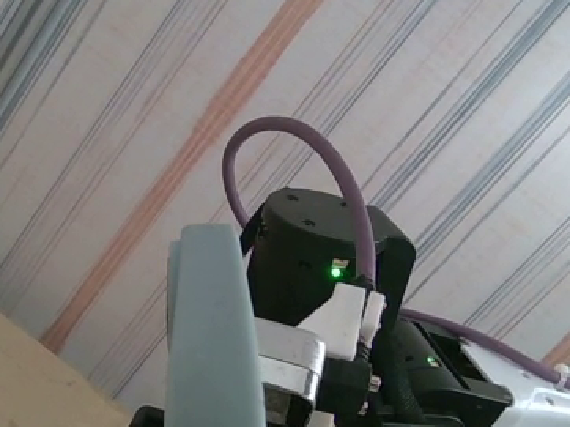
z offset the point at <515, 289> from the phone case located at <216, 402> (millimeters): 719
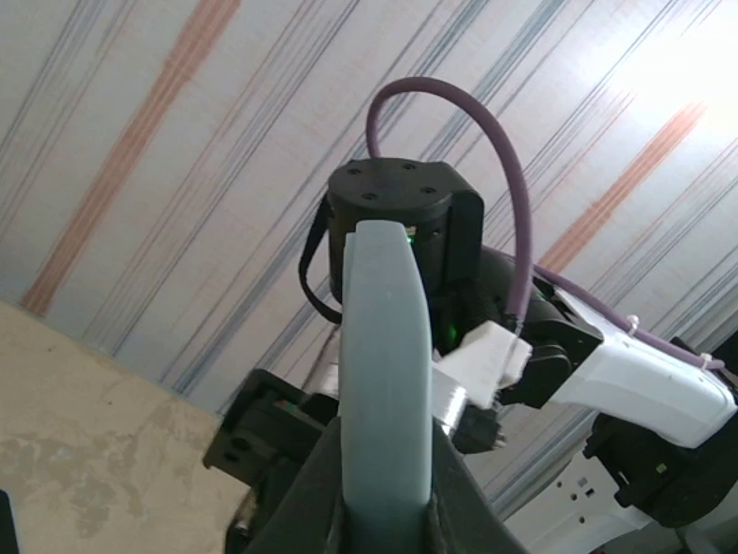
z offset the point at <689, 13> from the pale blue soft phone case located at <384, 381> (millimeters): 536
